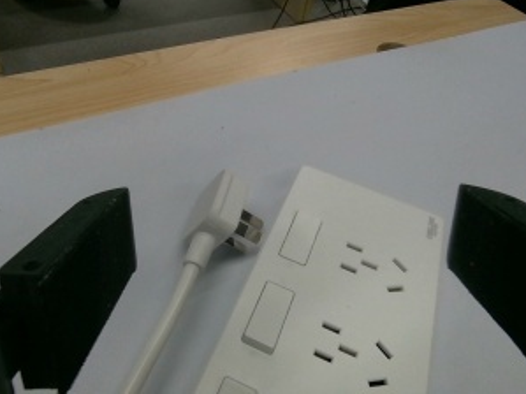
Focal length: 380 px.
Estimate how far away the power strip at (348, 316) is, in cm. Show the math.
Physical size ~ 8.3 cm
Edge pixels: (249, 278), (429, 348)
Size in pixels = sqrt((429 - 249)**2 + (348 - 278)**2) = 193 px
Depth = focal length * physical size / size in pixels = 380 * 8.3 / 193 = 16.3 cm
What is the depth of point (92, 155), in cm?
24.2
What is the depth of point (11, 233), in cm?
20.2
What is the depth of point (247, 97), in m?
0.295
